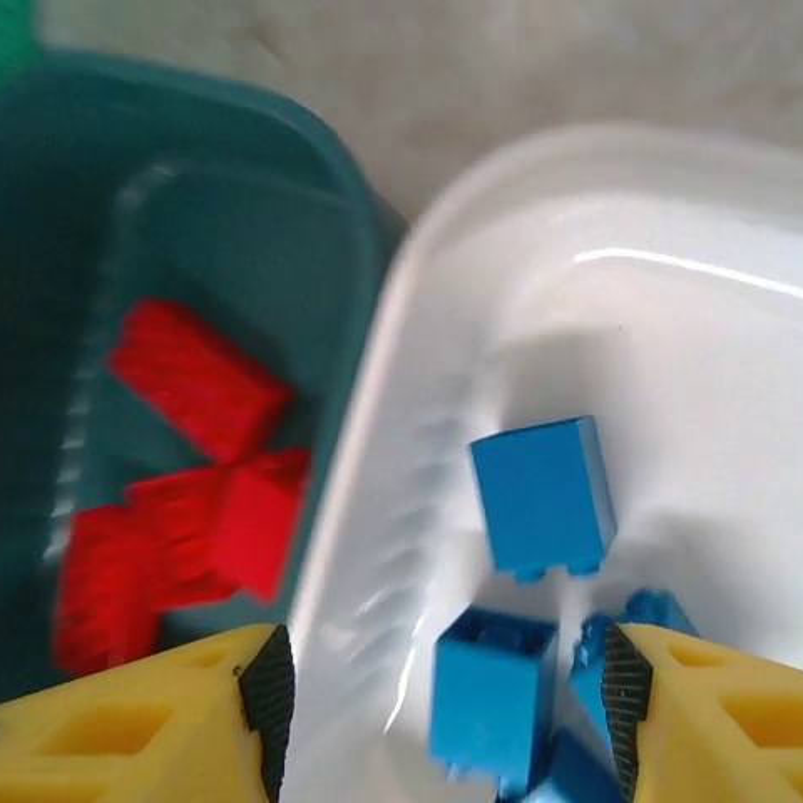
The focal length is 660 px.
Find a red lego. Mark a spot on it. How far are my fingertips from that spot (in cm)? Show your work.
Where the fingertips would meet: pixel (449, 657), depth ≈ 9.3 cm
Red lego: pixel (223, 402), depth ≈ 23.3 cm
Forward = object depth - fingertip depth = 23.3 - 9.3 = 14.0 cm
Right of the fingertips ≈ -7.9 cm
Down from the fingertips ≈ -3.8 cm
Straight-line distance = sqrt(forward^2 + right^2 + down^2) = sqrt(14.0^2 + (-7.9)^2 + (-3.8)^2) = 16.5 cm
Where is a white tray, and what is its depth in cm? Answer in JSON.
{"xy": [758, 317], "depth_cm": 18.9}
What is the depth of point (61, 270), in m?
0.266
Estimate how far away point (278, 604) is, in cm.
18.0
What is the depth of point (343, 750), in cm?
22.8
